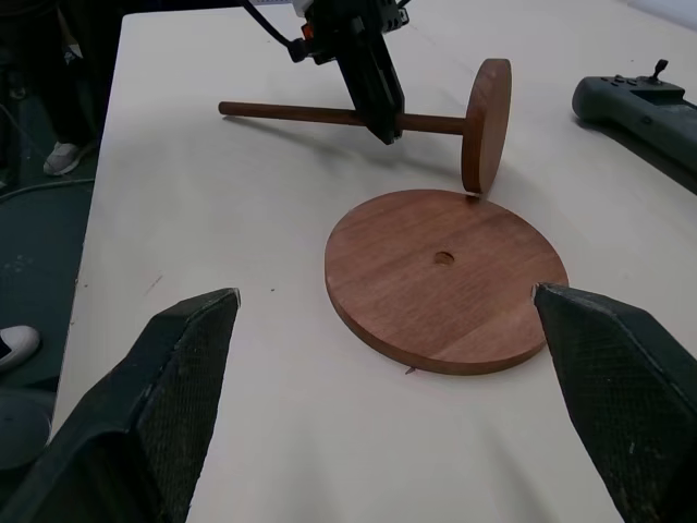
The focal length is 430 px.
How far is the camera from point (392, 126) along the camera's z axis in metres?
0.323

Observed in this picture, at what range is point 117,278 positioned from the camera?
0.252 meters

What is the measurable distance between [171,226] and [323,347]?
5.46 inches

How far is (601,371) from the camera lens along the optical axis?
7.6cm

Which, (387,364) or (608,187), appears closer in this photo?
(387,364)

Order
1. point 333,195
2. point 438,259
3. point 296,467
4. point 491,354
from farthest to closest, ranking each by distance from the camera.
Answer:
point 333,195, point 438,259, point 491,354, point 296,467

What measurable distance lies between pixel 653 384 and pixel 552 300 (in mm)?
32

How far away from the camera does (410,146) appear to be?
0.358m

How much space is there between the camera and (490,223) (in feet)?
0.908

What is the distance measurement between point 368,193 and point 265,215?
7.6 centimetres

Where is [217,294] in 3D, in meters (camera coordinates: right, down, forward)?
(-0.027, 0.007, 0.092)

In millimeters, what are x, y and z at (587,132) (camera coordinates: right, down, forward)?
(225, -119, 392)

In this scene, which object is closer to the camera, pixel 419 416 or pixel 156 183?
pixel 419 416

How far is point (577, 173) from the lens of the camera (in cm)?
34.2

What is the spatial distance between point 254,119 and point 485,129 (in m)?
0.211

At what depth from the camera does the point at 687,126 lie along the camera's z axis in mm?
331

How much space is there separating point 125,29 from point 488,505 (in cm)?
65.5

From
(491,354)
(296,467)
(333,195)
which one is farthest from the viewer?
(333,195)

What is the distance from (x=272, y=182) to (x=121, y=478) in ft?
0.909

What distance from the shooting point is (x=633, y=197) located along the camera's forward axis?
1.053ft

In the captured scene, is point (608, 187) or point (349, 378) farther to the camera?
point (608, 187)

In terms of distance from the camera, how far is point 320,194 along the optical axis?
0.310 meters

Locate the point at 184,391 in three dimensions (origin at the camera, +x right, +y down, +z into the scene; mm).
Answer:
(-26, 21, 70)
